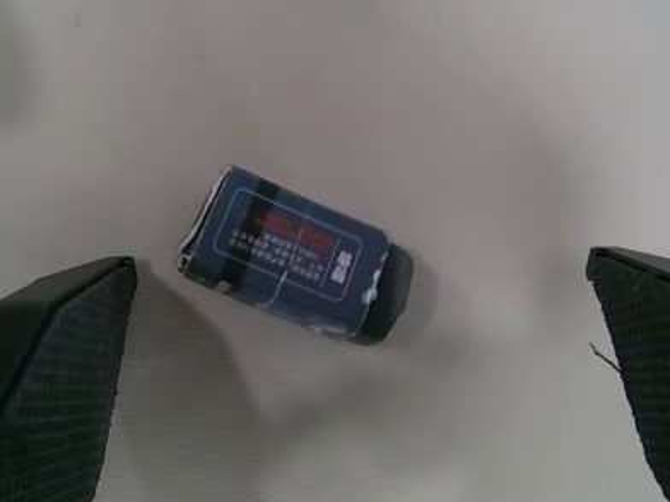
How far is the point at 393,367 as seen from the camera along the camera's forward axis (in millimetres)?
115

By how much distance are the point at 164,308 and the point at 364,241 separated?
0.033 meters

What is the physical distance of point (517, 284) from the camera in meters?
0.122

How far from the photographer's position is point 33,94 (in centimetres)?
10.4

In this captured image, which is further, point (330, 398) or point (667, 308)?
point (330, 398)

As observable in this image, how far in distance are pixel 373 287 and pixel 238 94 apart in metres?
0.041

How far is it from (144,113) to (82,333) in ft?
0.144

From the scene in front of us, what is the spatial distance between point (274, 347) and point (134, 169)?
0.037 m

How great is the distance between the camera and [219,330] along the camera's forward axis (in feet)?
0.353

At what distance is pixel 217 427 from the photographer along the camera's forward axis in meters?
0.106

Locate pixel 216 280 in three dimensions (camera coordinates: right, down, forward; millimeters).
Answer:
(-17, 4, 99)

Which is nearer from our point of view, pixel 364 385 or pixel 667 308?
pixel 667 308

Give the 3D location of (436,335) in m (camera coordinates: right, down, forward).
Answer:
(0.017, 0.014, 0.117)

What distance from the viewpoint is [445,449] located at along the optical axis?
0.116 m

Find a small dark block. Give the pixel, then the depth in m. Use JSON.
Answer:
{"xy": [289, 253], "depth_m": 0.101}

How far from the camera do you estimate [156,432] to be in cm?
10.3

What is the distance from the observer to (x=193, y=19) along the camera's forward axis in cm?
11.4
